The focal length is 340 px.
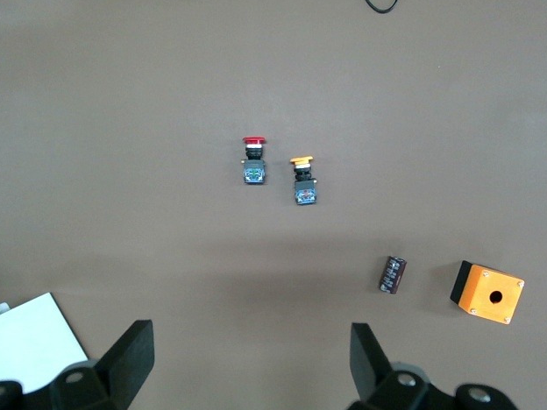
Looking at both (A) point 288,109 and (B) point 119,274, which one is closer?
(A) point 288,109

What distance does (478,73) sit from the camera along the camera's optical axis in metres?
0.57

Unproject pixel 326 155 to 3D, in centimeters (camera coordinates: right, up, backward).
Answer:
(9.3, 8.7, -59.5)

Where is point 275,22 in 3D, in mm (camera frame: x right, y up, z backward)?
(4, 311, -575)

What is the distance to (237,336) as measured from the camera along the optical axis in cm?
63.4

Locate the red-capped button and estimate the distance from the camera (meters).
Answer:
(253,159), 0.583 meters

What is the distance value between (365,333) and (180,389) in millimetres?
638

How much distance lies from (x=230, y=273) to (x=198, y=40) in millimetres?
413

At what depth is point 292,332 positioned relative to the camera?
0.63m

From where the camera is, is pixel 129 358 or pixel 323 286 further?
pixel 323 286

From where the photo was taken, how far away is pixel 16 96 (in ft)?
1.98

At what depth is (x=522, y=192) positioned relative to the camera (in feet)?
1.93

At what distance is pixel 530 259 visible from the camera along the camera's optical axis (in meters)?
0.60

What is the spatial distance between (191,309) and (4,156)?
43.9 centimetres

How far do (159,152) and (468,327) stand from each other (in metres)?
0.65

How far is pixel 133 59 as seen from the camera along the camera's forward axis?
1.937 feet

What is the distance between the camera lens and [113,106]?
0.60m

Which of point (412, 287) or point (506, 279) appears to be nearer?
point (506, 279)
